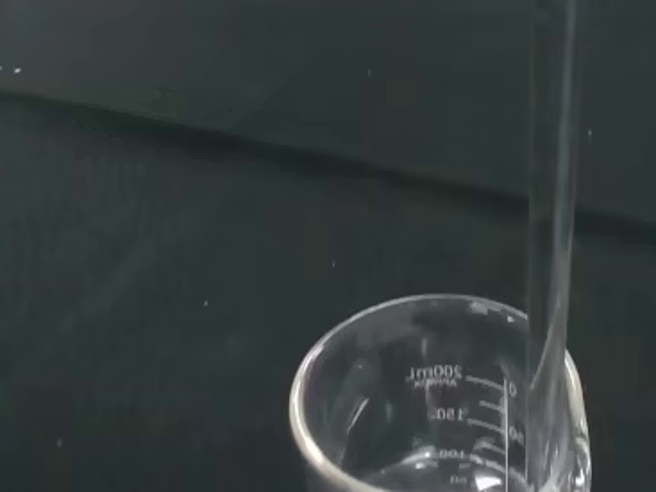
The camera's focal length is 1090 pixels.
which one closer to camera, the point at (136,373) or the point at (260,169)? Answer in JSON. Answer: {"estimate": "point at (136,373)"}
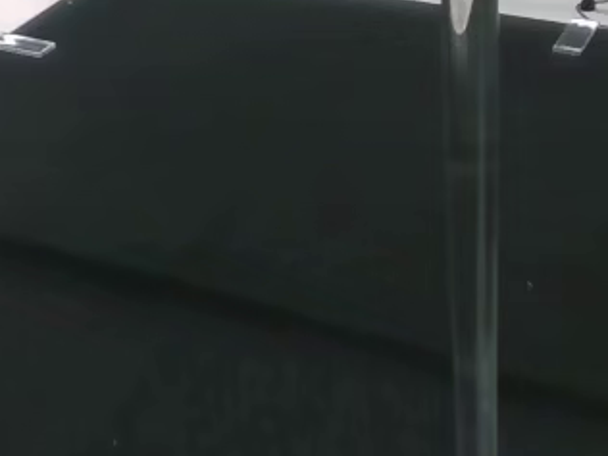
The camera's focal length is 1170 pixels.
which one closer to camera, the point at (216,376) or the point at (333,47)? Answer in JSON. Answer: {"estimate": "point at (216,376)"}
